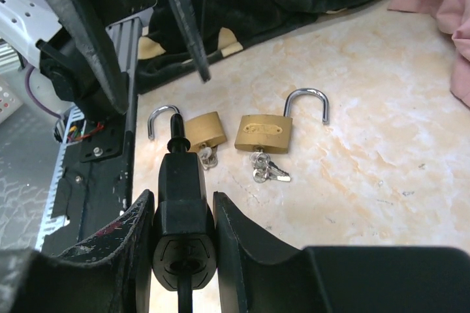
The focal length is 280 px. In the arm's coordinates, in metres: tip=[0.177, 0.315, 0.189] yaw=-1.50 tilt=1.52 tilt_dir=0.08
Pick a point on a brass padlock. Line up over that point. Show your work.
Brass padlock: pixel (205, 133)
Where the gripper would land: (189, 197)
Offset right in the image ~ -0.019 m, after correcting for the viewing angle (in raw pixels, the point is right of the landing spot)
Offset up in the image ~ 0.184 m
Image right, in the arm's axes = (cos(yaw), sin(yaw)) = (cos(-1.50), sin(-1.50)) = (0.071, -0.997)
Image up, in the arm's axes = (-sin(yaw), cos(yaw)) = (0.997, 0.071)
Move = offset right * image right + offset up * image up = -0.019 * (0.071, -0.997) + 0.184 * (0.997, 0.071) = (0.182, 0.032) m
New position = tip + move = (0.177, 0.315) + (0.182, 0.032) = (0.359, 0.347) m
Distance to move = sqrt(0.182**2 + 0.032**2) = 0.185 m
Lined up before the move (within 0.02 m)? 0.185 >= 0.02, so no
